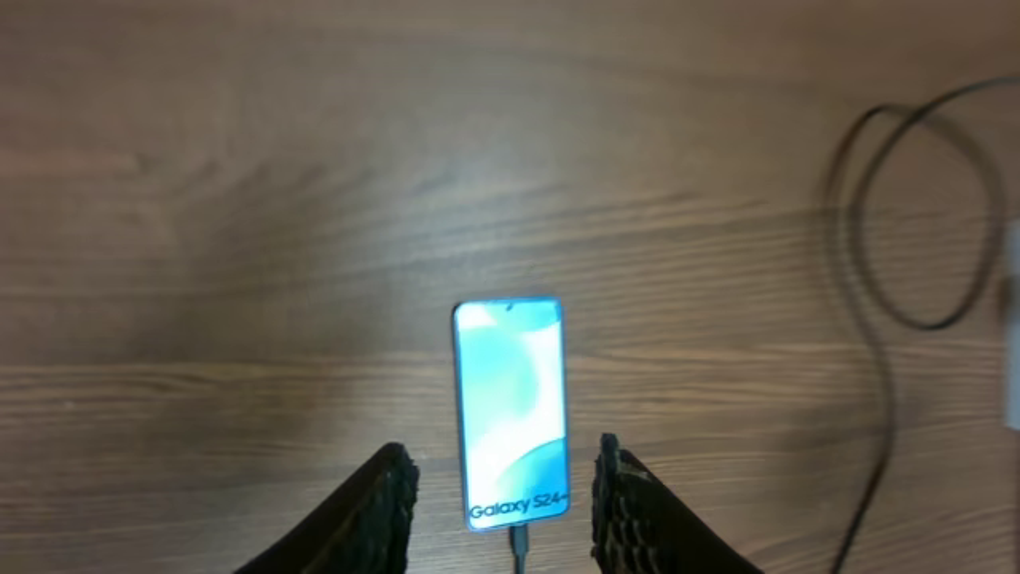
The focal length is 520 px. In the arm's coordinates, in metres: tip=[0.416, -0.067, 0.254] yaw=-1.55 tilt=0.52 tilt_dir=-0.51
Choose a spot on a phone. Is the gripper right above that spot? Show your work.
Phone: pixel (507, 329)
Where the gripper would land: (398, 333)
Offset right in the picture ≈ 0.072 m
Offset up in the picture ≈ 0.003 m
Picture right, in the arm's axes = (cos(yaw), sin(yaw)) = (cos(-1.55), sin(-1.55)) = (0.021, -1.000)
Picture up, in the arm's axes = (-sin(yaw), cos(yaw)) = (1.000, 0.021)
Move = offset right × picture right + offset up × picture up = 0.072 × (0.021, -1.000) + 0.003 × (1.000, 0.021) = (0.005, -0.072) m
Target = tip + move = (0.416, -0.067) + (0.005, -0.072) = (0.421, -0.139) m
Distance to move = √(0.005² + (-0.072)²) = 0.072 m
Lined up (within 0.02 m)? 0.072 ≥ 0.02, so no
